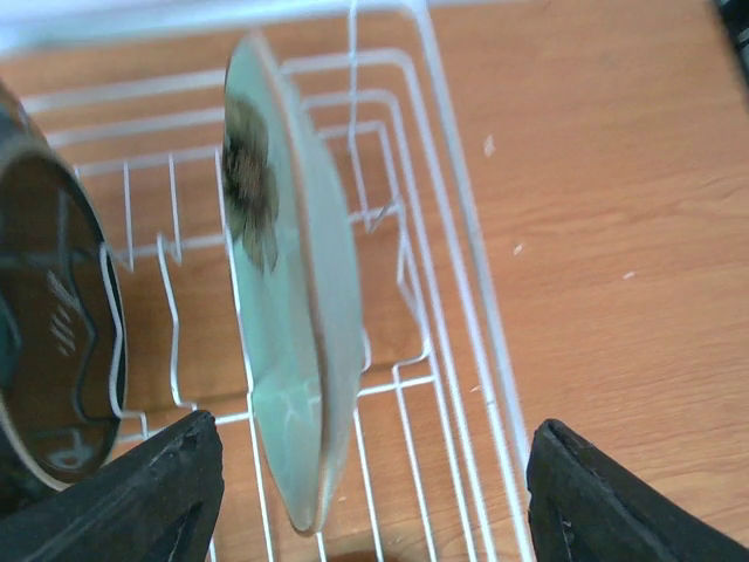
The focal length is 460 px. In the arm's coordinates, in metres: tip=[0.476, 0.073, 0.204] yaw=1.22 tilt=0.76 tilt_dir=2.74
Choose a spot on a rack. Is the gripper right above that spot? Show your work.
Rack: at (414, 264)
Where the gripper would land: (371, 416)
Gap right in the picture ≈ 0.030 m
Gap up in the picture ≈ 0.098 m
Picture right, in the arm's axes = (cos(yaw), sin(yaw)) = (cos(1.22), sin(1.22)) = (0.344, 0.939)
Picture up, in the arm's axes = (-sin(yaw), cos(yaw)) = (-0.939, 0.344)
Move = gap right × picture right + gap up × picture up = 0.030 × (0.344, 0.939) + 0.098 × (-0.939, 0.344) = (-0.082, 0.062) m
New position = tip + move = (0.476, 0.073) + (-0.082, 0.062) = (0.394, 0.135) m
Length of the move = √((-0.082)² + 0.062²) = 0.103 m
Lined up (within 0.02 m)? 0.103 ≥ 0.02, so no
